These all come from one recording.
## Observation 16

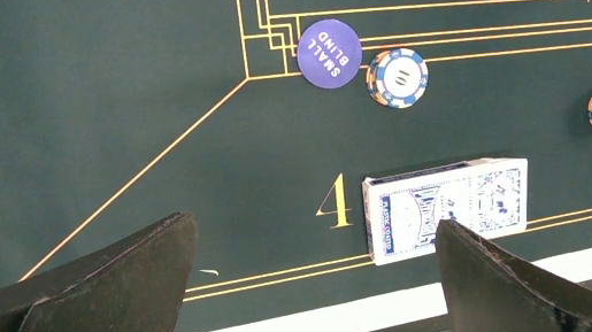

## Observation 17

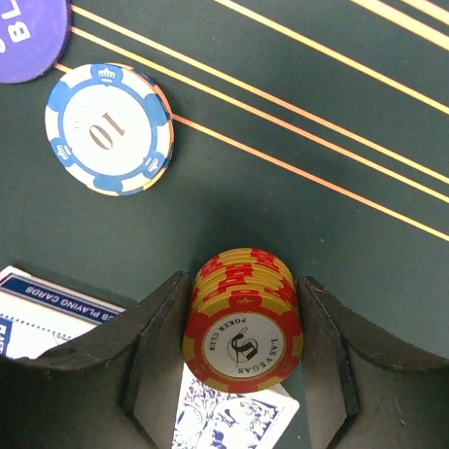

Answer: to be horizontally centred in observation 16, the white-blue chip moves left.
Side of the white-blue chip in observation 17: left.
